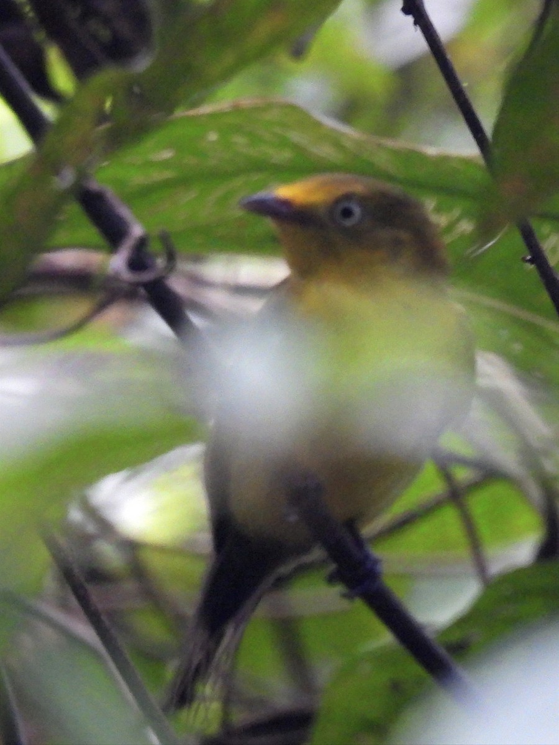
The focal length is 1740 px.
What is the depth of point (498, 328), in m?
0.27
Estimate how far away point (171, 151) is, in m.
0.27
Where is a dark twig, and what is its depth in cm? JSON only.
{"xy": [371, 581], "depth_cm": 26.1}
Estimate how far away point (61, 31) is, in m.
0.31
